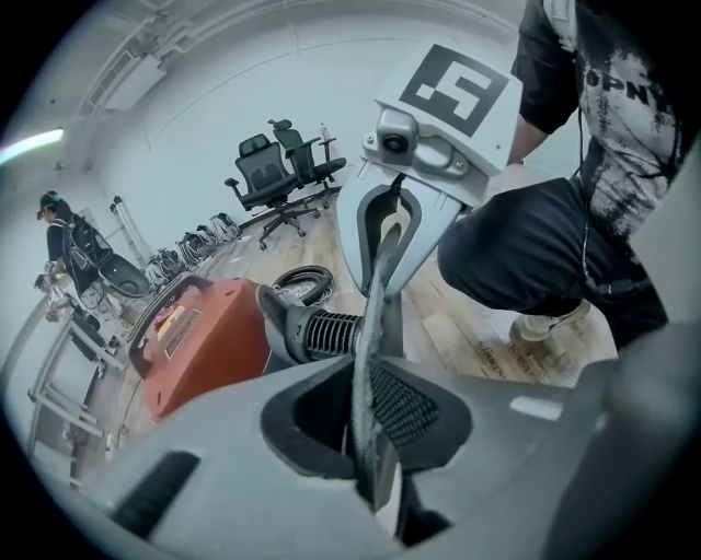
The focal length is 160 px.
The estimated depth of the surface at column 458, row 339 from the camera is 454 millimetres.
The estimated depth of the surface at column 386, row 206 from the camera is 153 millimetres.
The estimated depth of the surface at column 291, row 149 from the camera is 1145 millimetres.
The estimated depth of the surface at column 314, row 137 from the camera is 1825 millimetres.
